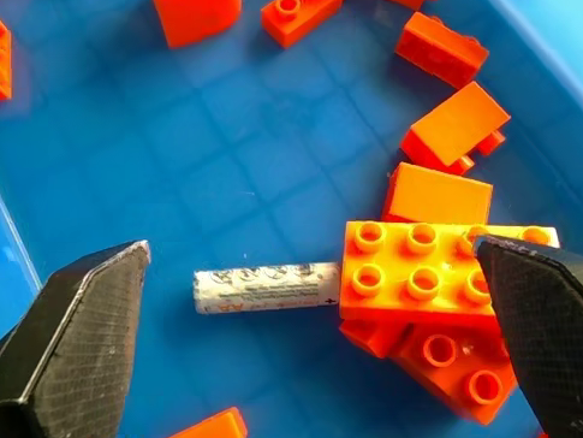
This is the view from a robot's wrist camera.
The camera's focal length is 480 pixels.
Prompt: Depth estimate for the long orange brick at pixel x=435, y=277, please.
Response: Looks like 13.2 centimeters.

Prompt: Depth estimate for the point at x=232, y=240, please.
Response: Looks like 16.3 centimeters.

Prompt: Depth estimate for the point at x=346, y=266, please.
Response: Looks like 13.9 centimeters.

